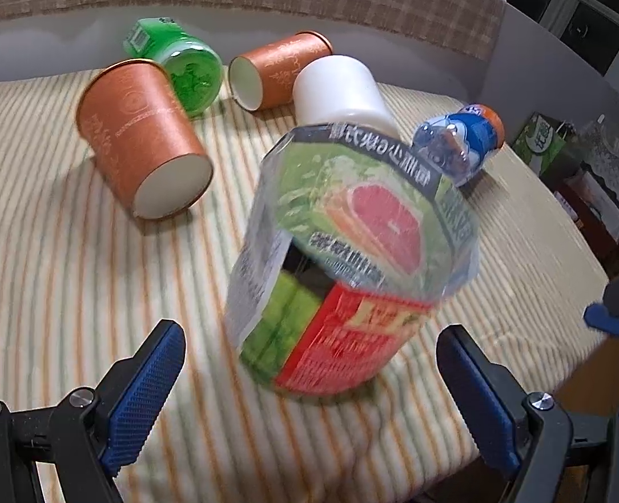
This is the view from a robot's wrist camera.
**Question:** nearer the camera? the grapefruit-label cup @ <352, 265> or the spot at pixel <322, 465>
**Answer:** grapefruit-label cup @ <352, 265>

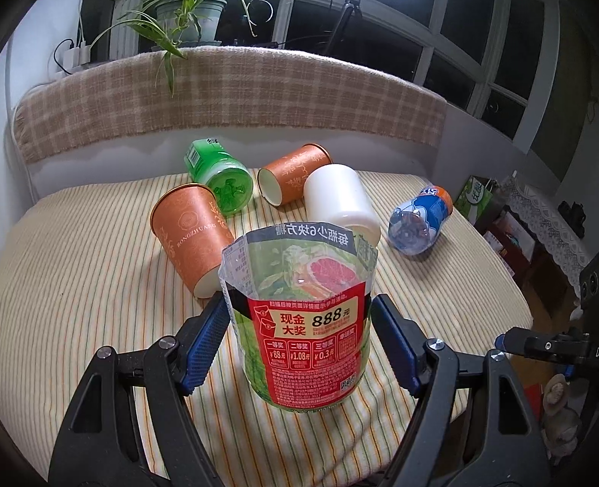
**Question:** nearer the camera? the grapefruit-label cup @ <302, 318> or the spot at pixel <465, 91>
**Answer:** grapefruit-label cup @ <302, 318>

